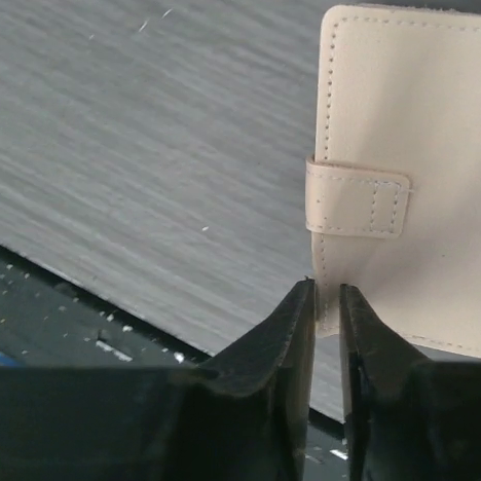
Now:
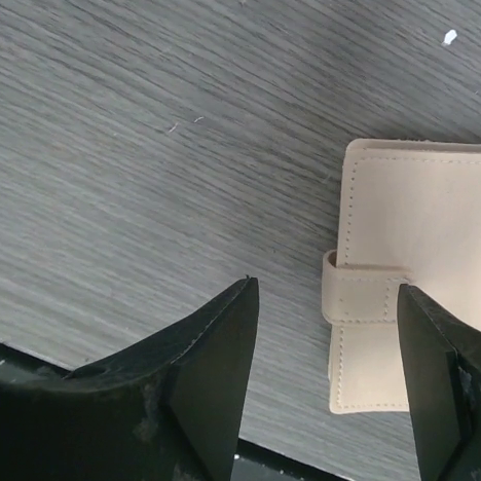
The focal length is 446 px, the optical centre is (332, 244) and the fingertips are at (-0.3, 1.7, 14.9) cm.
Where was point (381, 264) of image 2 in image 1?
[369, 164]
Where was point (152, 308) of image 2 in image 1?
[146, 227]
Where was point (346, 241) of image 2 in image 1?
[326, 128]
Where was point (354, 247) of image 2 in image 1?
[335, 137]
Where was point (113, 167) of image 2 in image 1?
[94, 73]
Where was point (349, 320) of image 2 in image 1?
[329, 226]
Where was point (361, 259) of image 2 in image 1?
[344, 154]
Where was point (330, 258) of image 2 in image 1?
[310, 158]
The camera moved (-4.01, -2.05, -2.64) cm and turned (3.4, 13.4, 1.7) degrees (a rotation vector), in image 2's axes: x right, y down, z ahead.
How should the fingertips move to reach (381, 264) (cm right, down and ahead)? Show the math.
In image 1: (369, 164)
Lens distortion: small
Without the rotation = (369, 164) rotated by (-3.4, -13.4, -1.7) degrees = (262, 191)
Parallax in x = 262 − 381 = -119 px
Pixels from centre = 262 − 332 = -70 px
Depth = (focal length × move right − pixels from centre × move ahead) ÷ parallax = (446 × (-4.01) − (-70) × (-2.64)) ÷ (-119) = (-1788.46 − 184.8) ÷ (-119) = -1973.26 ÷ (-119) = 16.6 cm
Right of the camera = (x − centre x) × depth ÷ focal length = (381 − 332) × 16.6 ÷ 446 = 1.8 cm
Down from the camera = (y − centre y) × depth ÷ focal length = (264 − 244) × 16.6 ÷ 446 = 0.7 cm
From the fingertips = (right, down, depth) − fingertips = (1.8, 0.7, 16.6) − (-0.3, 1.7, 14.9) = (2.1, -1.0, 1.7) cm
Would the fingertips close on that exact spot? no
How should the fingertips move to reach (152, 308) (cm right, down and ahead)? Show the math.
In image 1: (146, 227)
Lens distortion: small
Without the rotation = (146, 227) rotated by (-3.4, -13.4, -1.7) degrees = (7, 261)
Parallax in x = 7 − 152 = -145 px
Pixels from centre = 7 − 332 = -325 px
Depth = (focal length × move right − pixels from centre × move ahead) ÷ parallax = (446 × (-4.01) − (-325) × (-2.64)) ÷ (-145) = (-1788.46 − 858) ÷ (-145) = -2646.46 ÷ (-145) = 18.3 cm
Right of the camera = (x − centre x) × depth ÷ focal length = (152 − 332) × 18.3 ÷ 446 = -7.4 cm
Down from the camera = (y − centre y) × depth ÷ focal length = (308 − 244) × 18.3 ÷ 446 = 2.6 cm
From the fingertips = (right, down, depth) − fingertips = (-7.4, 2.6, 18.3) − (-0.3, 1.7, 14.9) = (-7.1, 0.9, 3.4) cm
Would the fingertips close on that exact spot? no
